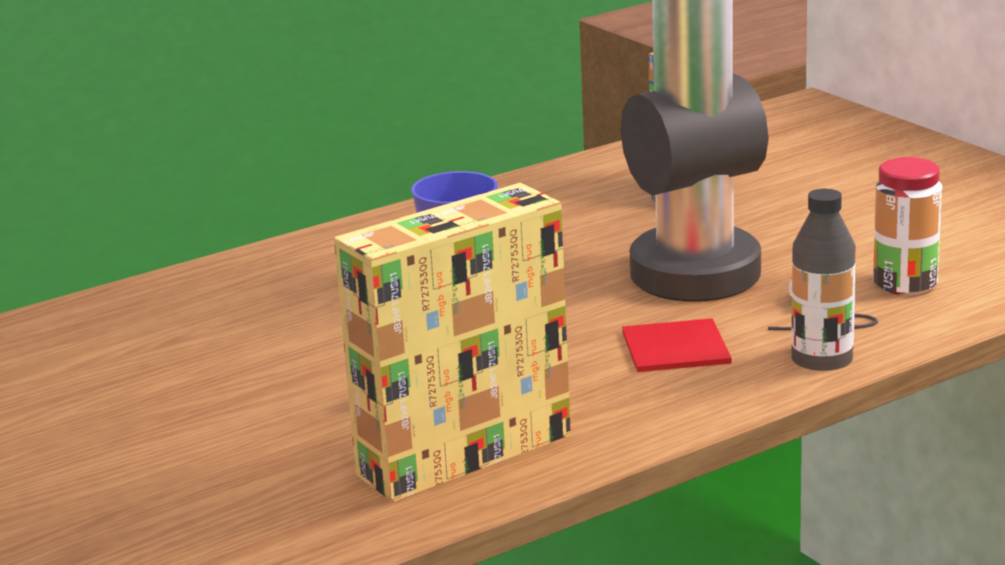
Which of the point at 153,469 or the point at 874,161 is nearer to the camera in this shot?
the point at 153,469

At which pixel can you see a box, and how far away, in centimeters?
[454, 338], 160.5 centimeters

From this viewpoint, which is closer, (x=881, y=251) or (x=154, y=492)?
(x=154, y=492)

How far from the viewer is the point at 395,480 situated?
1617mm

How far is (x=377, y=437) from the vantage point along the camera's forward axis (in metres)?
1.612

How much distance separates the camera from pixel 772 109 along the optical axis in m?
2.470

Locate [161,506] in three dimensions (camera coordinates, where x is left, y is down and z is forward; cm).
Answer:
(28.5, 18.7, 163.6)

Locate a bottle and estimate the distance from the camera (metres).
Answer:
(823, 286), 1.767 metres

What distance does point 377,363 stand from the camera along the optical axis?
157.4cm

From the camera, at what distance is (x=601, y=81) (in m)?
3.288

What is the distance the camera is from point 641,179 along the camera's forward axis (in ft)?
6.406

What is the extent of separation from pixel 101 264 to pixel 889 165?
2.352 m

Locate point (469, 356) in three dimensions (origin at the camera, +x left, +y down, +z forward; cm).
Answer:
(2.8, 6.1, 162.0)

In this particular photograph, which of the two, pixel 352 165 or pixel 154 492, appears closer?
pixel 154 492

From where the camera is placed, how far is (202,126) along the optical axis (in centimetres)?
469.8

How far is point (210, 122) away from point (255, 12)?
938 millimetres

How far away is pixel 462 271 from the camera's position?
5.210 ft

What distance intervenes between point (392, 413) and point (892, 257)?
0.592 meters

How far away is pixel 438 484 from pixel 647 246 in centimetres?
45.7
